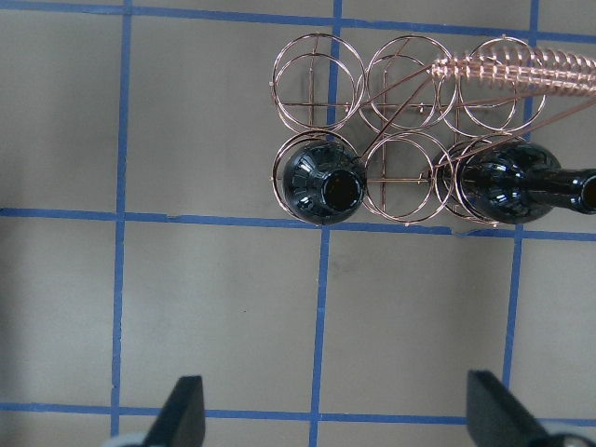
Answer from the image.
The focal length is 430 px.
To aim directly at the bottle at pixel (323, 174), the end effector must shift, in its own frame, up.
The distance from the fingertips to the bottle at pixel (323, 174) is 145 mm.
